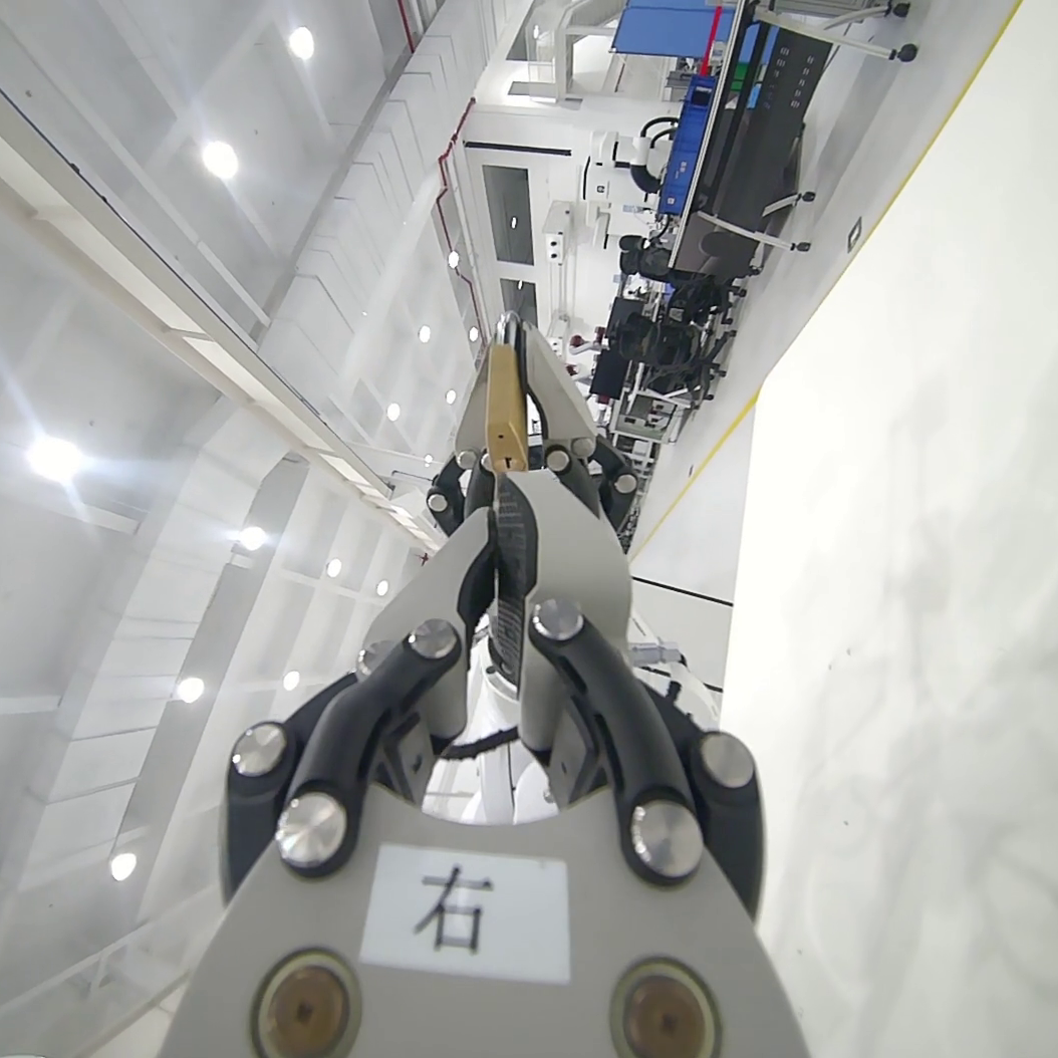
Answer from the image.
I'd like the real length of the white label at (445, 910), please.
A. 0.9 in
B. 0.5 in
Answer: A
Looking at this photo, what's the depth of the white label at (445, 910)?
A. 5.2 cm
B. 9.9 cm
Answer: A
